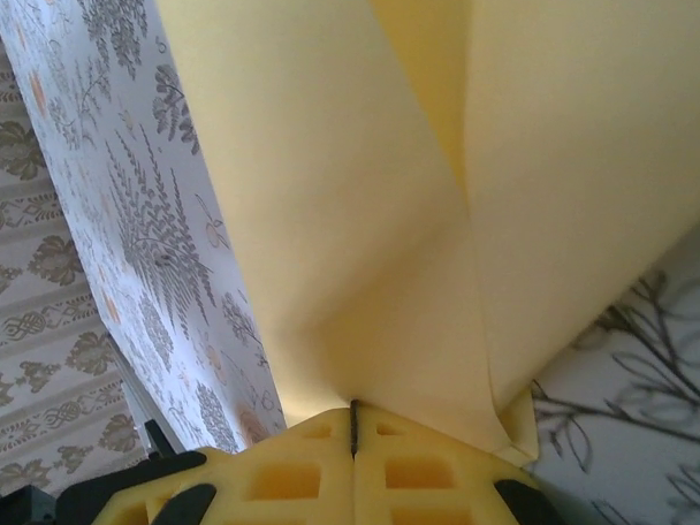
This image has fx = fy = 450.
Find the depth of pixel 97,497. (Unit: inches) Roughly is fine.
5 in.
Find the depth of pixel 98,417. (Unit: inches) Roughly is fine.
26 in.
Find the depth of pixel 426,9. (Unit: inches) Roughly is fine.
2 in.
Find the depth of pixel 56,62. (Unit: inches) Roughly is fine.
10 in.
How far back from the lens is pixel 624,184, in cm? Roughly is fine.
4 cm.
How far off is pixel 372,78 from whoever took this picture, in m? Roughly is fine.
0.06 m.
